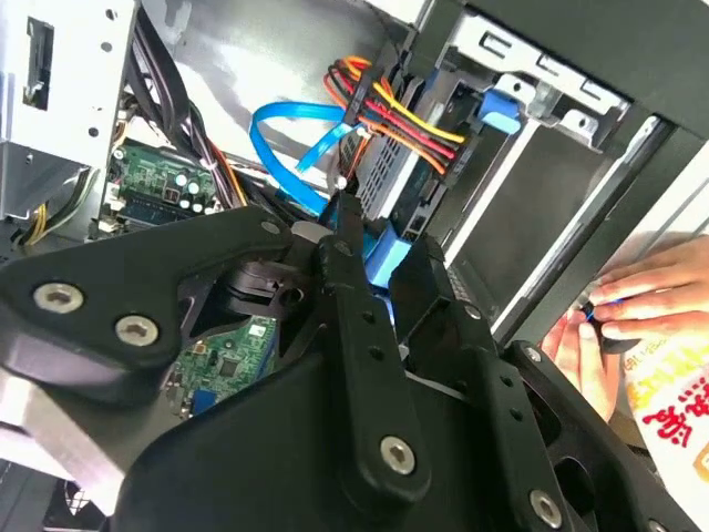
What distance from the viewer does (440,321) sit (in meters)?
0.122

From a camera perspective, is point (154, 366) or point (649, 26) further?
point (649, 26)

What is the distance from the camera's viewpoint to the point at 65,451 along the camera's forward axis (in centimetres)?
6.3

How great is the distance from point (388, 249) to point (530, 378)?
108mm

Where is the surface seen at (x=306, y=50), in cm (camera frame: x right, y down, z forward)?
(-3.2, -14.6, 29.9)

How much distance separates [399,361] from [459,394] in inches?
0.78

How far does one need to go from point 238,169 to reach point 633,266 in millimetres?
386

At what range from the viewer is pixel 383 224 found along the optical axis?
212mm

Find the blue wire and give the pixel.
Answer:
(296, 110)

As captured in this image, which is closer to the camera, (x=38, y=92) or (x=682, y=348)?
(x=38, y=92)

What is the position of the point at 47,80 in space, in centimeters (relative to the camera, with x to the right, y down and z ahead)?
(-10.3, -6.2, 14.6)

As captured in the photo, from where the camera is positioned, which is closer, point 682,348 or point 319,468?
point 319,468

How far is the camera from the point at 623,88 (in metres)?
0.164

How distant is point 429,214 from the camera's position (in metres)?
0.205

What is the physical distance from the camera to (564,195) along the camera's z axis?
0.763 feet

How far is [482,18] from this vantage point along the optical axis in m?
0.148

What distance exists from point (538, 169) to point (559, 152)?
0.018 metres

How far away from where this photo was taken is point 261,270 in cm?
10.5

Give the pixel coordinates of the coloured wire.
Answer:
[389, 116]
